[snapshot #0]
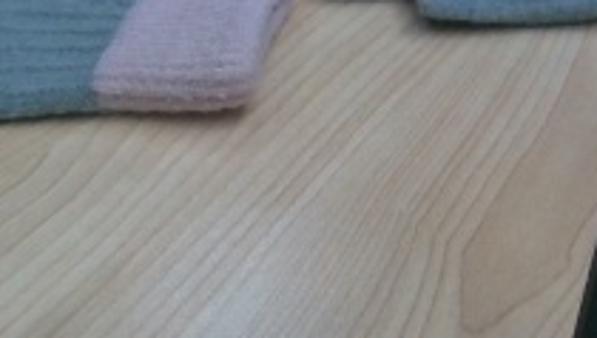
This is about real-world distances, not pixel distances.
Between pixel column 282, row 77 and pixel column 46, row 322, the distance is one hundred sixteen millimetres.
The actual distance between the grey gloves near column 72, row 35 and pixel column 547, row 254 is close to one hundred sixty-seven millimetres.
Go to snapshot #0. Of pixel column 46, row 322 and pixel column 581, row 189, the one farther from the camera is pixel column 581, row 189.
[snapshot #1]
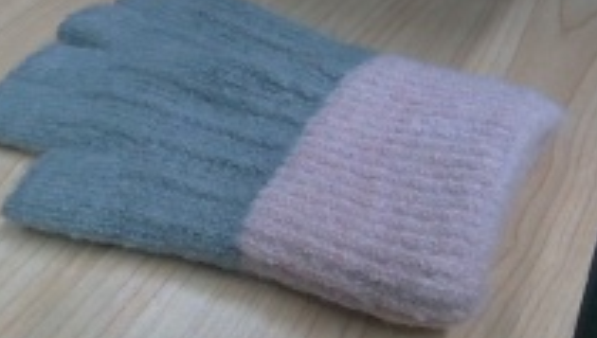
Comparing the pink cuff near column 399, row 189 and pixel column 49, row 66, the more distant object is pixel column 49, row 66.
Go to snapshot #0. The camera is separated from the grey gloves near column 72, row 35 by two hundred fifteen millimetres.
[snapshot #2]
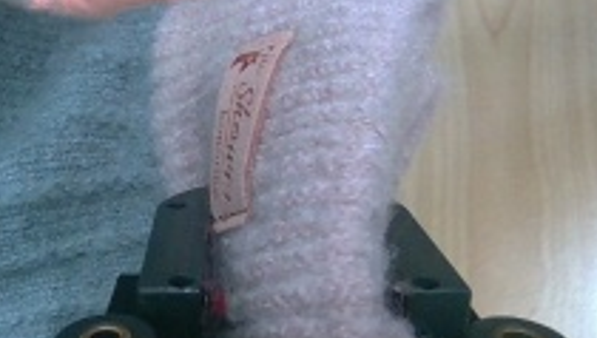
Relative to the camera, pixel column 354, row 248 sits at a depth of eighty-three millimetres.
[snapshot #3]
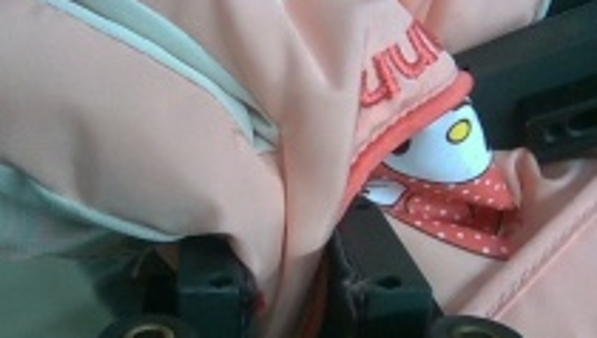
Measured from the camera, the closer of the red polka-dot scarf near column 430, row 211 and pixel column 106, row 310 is the red polka-dot scarf near column 430, row 211.
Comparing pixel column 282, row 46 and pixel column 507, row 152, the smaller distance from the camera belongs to pixel column 282, row 46.
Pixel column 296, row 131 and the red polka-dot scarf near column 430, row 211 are thirty-three millimetres apart.
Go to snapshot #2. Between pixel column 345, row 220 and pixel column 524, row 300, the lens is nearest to pixel column 345, row 220.
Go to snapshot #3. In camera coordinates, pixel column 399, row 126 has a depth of ninety-three millimetres.
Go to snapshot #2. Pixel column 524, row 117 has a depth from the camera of two hundred thirty-seven millimetres.
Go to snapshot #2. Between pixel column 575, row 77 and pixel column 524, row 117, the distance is twenty-four millimetres.
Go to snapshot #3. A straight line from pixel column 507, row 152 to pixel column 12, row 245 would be seventy-eight millimetres long.
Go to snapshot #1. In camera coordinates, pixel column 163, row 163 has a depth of one hundred sixty-one millimetres.
